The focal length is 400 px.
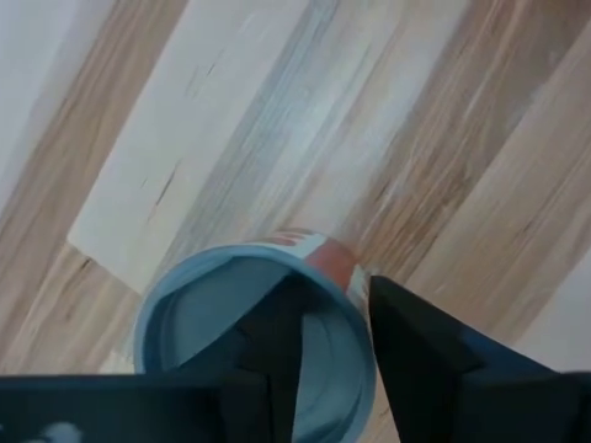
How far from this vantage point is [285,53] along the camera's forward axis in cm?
13.5

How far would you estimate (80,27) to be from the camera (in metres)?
0.144

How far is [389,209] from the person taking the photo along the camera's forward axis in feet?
0.446

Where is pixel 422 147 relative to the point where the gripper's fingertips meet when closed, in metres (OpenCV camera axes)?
(0.031, -0.045, 0.023)

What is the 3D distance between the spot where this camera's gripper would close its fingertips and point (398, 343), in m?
0.029

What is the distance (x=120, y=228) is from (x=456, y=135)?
124mm

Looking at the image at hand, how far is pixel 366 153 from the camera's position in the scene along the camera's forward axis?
0.442 feet

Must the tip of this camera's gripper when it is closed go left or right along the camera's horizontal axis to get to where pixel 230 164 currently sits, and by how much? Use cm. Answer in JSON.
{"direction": "left", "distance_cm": 3.4}

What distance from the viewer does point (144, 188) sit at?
14.6 cm

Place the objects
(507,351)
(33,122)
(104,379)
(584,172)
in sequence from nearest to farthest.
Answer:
(104,379) < (507,351) < (584,172) < (33,122)

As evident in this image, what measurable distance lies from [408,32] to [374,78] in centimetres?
1.8

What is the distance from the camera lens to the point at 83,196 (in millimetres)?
150

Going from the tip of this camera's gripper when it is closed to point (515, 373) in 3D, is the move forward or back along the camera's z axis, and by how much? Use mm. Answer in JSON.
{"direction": "back", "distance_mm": 52}

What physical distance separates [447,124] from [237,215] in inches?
3.06

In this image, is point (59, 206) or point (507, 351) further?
point (59, 206)

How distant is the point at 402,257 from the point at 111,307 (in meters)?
0.112

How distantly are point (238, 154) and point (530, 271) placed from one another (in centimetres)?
10.6

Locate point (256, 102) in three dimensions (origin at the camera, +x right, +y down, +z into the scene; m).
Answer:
(-0.013, -0.041, 0.137)

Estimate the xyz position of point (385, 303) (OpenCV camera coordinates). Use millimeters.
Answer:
(21, 19, 90)

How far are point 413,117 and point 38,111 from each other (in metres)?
0.136

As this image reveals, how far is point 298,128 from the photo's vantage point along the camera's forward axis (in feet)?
0.449

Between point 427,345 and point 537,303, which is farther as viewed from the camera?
point 537,303

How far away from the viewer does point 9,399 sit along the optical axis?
0.117ft

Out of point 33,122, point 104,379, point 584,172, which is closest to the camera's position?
point 104,379

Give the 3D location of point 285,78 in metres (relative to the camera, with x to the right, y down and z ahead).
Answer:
(-0.004, -0.049, 0.136)

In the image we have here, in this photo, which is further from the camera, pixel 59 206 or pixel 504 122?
pixel 59 206

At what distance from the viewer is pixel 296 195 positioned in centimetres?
14.0
